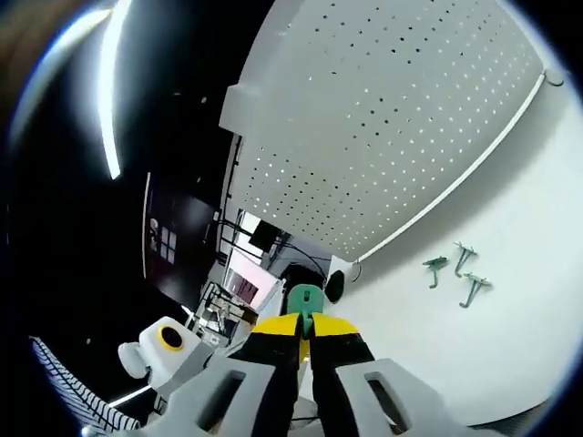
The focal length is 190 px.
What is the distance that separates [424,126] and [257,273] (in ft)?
2.33

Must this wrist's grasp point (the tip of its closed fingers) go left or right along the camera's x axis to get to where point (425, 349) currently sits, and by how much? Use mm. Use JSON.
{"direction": "right", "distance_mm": 159}

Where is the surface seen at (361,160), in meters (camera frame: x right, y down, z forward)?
(0.098, -0.104, 0.299)

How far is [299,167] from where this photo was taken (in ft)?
1.12

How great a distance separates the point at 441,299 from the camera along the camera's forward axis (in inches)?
8.23

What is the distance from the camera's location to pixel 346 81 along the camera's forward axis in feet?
0.69

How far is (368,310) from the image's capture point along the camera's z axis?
1.173 ft

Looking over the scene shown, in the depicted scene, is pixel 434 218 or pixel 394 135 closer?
pixel 394 135

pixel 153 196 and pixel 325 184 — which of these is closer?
pixel 325 184

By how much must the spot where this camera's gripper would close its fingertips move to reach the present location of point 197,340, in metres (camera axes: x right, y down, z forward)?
(-0.117, 0.063, 0.017)

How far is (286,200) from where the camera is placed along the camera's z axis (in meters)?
0.41

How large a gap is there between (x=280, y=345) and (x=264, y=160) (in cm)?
33.3

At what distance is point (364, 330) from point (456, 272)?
217 millimetres

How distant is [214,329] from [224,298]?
62.48 inches

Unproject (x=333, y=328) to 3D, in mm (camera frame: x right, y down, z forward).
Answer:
(15, 51, 83)

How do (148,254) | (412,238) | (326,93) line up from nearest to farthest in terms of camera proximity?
1. (326,93)
2. (412,238)
3. (148,254)

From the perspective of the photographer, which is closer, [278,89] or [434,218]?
[278,89]

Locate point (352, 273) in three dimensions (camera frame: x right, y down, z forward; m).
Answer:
(0.137, 0.138, 0.500)

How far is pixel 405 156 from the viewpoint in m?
0.27

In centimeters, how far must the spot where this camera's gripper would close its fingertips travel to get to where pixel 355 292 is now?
35.6

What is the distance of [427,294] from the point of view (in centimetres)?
23.9

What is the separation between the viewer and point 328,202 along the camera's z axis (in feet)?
1.26

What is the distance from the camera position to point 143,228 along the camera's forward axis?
620 mm

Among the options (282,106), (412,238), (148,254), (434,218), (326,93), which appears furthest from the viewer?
(148,254)

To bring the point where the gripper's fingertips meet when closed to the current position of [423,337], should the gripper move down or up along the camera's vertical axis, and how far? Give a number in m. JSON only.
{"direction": "down", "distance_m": 0.110}

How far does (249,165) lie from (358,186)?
217mm

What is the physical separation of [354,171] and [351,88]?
0.14 metres
